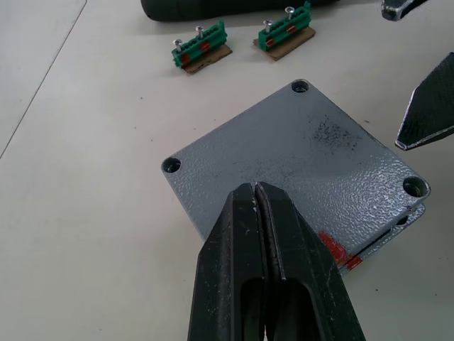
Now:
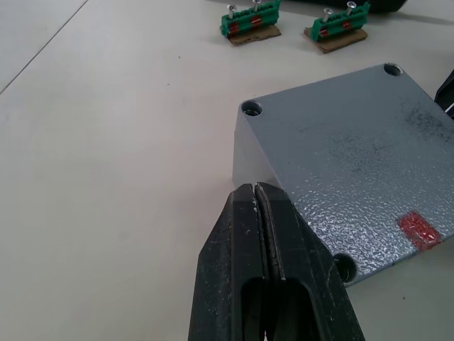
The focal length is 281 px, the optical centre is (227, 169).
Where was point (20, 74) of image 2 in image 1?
[6, 148]
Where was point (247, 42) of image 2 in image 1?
[201, 68]
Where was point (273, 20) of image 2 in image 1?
[221, 41]
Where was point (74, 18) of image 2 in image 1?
[43, 82]
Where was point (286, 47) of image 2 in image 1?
[239, 63]
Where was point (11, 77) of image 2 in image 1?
out of view
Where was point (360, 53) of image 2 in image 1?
[311, 52]
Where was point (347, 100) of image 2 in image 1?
[276, 128]
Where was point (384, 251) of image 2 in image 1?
hidden
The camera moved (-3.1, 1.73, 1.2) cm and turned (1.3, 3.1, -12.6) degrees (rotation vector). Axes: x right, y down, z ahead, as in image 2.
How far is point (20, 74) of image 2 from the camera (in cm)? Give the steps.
Match in image 1: (6, 148)
Lens distortion: too large to triangulate
Depth by eye ≈ 19.9 cm
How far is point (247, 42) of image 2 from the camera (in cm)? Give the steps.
Match in image 1: (201, 68)
Lens distortion: small
Corrected for the turn = (201, 68) rotated by (-1.3, -3.1, 12.6) degrees = (208, 70)
Disparity in x = 208 - 247 = -39 px
Pixels from centre = 208 - 227 = -19 px
Depth = (focal length × move right - pixels from centre × move ahead) / disparity = (281 × (-3.1) - (-19) × 1.2) / (-39) = (-871.1 - (-22.8)) / (-39) = -848.3 / (-39) = 21.8 cm
